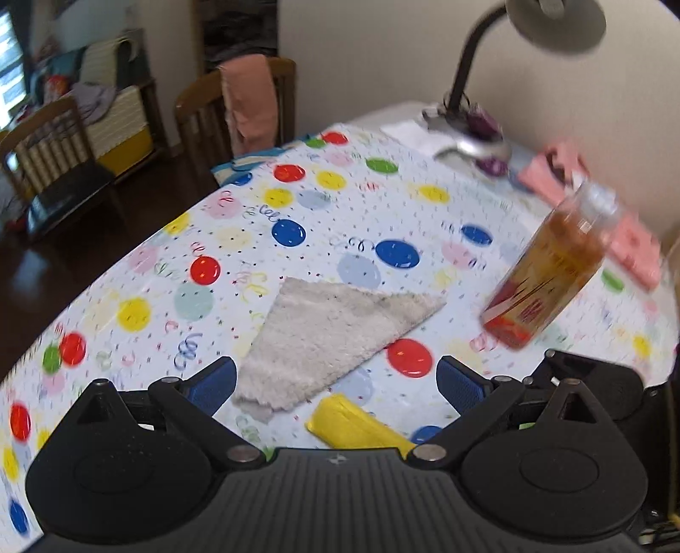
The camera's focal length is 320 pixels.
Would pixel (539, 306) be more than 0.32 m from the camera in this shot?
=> Nope
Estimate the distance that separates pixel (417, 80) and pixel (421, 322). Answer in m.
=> 0.667 m
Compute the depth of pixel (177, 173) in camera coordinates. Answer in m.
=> 1.561 m
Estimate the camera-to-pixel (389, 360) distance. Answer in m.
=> 0.289 m
